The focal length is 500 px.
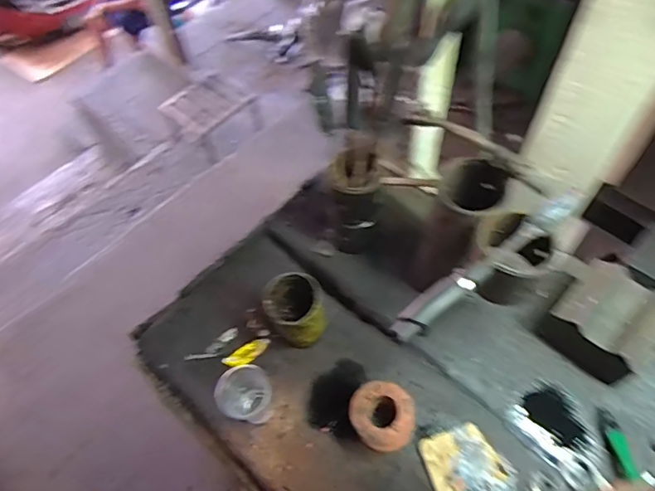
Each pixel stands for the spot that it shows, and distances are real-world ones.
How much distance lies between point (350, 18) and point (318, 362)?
63.87 inches

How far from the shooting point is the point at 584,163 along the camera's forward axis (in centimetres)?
82.5

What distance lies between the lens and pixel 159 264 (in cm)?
178.9

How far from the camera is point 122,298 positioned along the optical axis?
1.781 meters

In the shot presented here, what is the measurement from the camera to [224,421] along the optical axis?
706 mm

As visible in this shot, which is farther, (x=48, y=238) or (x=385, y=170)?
(x=48, y=238)

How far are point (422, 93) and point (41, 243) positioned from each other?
195.8 cm

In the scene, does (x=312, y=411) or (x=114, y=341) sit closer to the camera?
(x=312, y=411)

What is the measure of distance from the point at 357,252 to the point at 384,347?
166mm

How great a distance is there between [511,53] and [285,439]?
76.17 inches

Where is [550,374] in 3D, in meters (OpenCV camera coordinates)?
(0.326, 0.189, 0.726)

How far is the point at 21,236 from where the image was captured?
96.36 inches

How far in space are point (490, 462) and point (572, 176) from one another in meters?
0.493

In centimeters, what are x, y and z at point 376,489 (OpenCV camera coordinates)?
(6.6, 32.5, 65.9)

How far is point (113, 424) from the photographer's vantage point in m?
1.586

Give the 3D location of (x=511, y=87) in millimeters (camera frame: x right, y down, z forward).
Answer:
(805, -690, 2163)

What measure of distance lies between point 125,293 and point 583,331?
155.4 centimetres

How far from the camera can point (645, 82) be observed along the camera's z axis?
68.2cm

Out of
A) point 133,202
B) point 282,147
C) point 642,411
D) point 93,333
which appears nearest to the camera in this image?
point 642,411

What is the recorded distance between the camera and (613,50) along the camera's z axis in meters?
0.682

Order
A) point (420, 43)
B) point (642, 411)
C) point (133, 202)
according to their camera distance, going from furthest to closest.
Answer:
point (133, 202)
point (642, 411)
point (420, 43)

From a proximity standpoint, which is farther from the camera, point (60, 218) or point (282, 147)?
point (60, 218)

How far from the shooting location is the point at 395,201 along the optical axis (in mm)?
726
